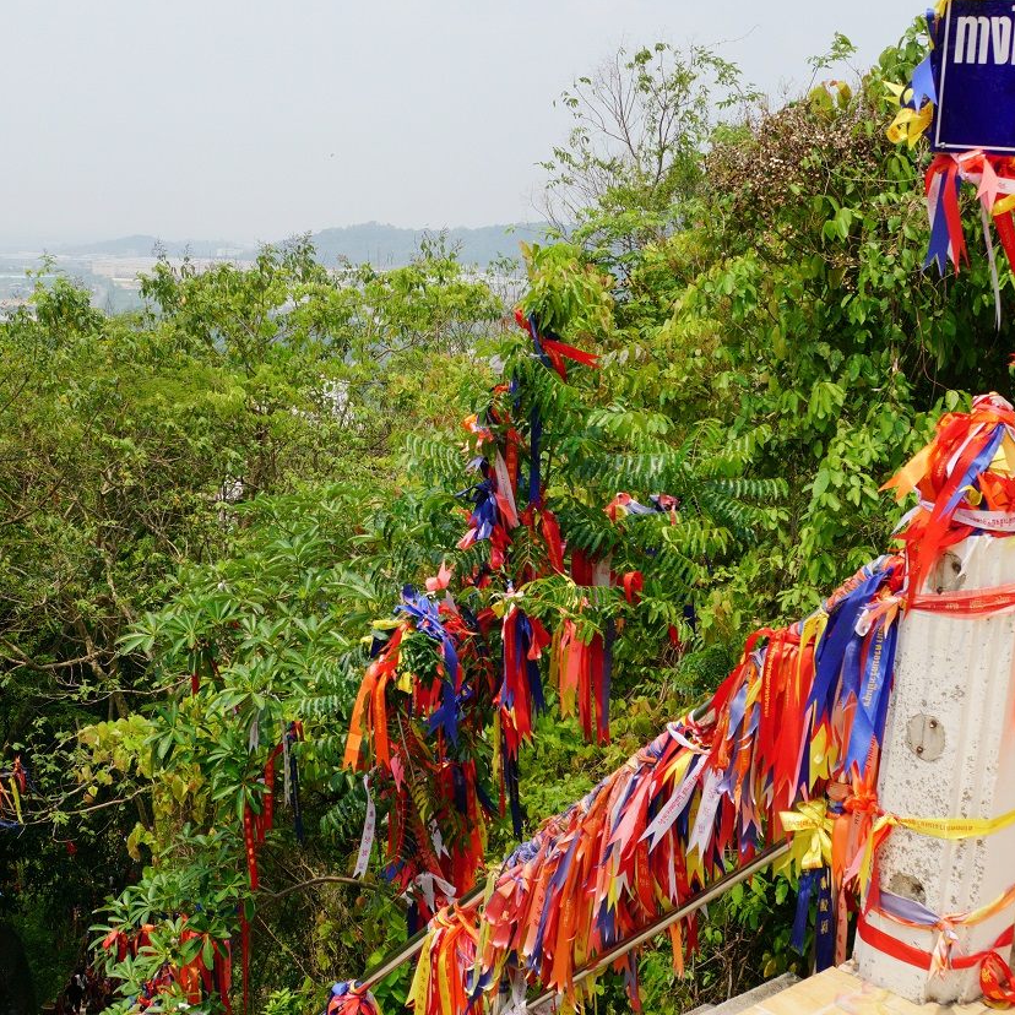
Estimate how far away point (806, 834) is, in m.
2.266
